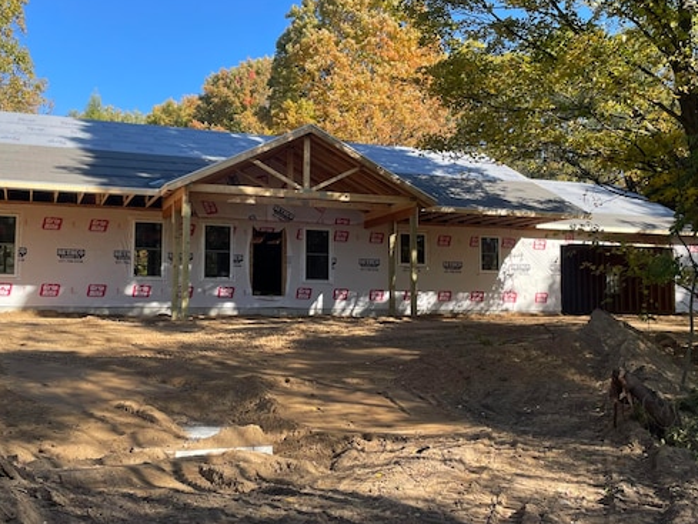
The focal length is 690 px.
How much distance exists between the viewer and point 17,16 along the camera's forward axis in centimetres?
3342

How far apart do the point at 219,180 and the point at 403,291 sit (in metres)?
6.46

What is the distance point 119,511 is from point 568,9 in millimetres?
10699

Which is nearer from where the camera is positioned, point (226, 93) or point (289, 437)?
point (289, 437)

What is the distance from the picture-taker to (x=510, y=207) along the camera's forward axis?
18.1 m

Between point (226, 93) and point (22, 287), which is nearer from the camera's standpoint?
point (22, 287)

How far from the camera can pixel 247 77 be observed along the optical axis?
4588 cm

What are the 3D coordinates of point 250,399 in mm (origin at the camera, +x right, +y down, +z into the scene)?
(-1133, 1573, 7888)

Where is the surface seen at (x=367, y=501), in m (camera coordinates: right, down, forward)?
(0.13, 1.65, 4.77)

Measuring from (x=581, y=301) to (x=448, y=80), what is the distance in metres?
11.6

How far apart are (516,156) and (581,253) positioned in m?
9.45

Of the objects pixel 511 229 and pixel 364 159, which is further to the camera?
pixel 511 229

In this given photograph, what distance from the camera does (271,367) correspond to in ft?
32.4

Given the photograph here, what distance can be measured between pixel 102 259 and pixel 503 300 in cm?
1140

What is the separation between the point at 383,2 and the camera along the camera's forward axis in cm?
1430

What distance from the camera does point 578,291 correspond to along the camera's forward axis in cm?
2201

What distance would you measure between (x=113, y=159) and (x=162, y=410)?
34.9 feet

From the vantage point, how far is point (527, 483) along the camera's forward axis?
5.33 meters

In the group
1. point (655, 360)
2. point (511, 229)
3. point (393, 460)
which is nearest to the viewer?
point (393, 460)

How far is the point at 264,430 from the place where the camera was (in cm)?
703

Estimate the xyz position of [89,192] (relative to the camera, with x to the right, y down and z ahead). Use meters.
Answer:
(-5.46, -1.47, 14.27)

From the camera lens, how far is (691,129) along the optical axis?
1155 centimetres

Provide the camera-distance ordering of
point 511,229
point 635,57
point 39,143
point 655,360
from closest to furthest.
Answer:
point 655,360
point 635,57
point 39,143
point 511,229
